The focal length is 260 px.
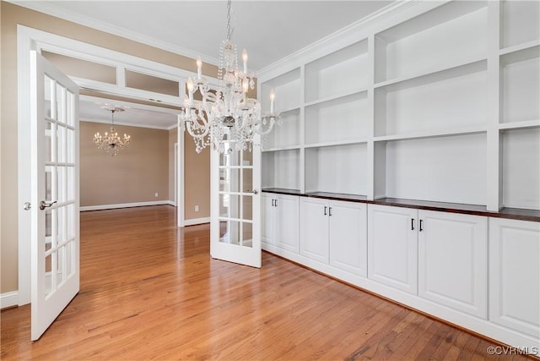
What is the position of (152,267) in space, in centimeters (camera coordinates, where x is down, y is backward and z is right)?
(113, -332, -152)

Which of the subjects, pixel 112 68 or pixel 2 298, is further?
pixel 112 68

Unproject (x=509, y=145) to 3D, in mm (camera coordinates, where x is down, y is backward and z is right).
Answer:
(-281, -2080, 1941)

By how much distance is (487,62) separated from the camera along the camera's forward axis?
6.72 ft

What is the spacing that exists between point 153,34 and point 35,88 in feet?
5.37

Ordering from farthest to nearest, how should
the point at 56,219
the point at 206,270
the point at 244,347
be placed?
1. the point at 206,270
2. the point at 56,219
3. the point at 244,347

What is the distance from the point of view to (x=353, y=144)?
10.2 feet

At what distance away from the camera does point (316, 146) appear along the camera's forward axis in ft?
11.0

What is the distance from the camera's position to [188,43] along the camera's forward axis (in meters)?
3.30

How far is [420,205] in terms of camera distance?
227cm

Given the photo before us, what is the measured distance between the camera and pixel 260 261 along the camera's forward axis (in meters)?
3.33

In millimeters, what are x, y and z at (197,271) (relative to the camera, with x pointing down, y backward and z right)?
(1131, -3182, -906)

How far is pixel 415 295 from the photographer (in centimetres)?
233

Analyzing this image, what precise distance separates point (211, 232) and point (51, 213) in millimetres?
1946

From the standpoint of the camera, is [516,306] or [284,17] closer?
[516,306]

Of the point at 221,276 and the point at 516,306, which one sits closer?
the point at 516,306

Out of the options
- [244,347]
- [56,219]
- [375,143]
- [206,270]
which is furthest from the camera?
[206,270]

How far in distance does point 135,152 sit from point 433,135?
8.76 m

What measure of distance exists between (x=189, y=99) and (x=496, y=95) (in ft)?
7.86

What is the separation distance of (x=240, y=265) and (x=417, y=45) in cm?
325

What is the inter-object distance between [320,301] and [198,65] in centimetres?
237

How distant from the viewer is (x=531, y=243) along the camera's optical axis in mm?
1739

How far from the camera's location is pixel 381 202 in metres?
2.54
